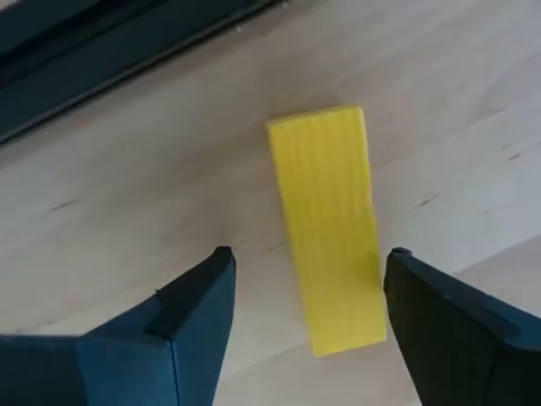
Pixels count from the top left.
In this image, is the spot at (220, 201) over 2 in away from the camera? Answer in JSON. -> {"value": true}
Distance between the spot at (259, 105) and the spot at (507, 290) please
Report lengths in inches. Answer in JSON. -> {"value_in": 4.3}
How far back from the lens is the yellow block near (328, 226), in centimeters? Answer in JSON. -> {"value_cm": 9.9}
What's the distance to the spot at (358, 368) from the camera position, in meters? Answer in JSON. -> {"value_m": 0.129}
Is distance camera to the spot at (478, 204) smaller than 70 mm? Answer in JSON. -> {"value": false}
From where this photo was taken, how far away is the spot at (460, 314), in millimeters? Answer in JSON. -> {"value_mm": 68}
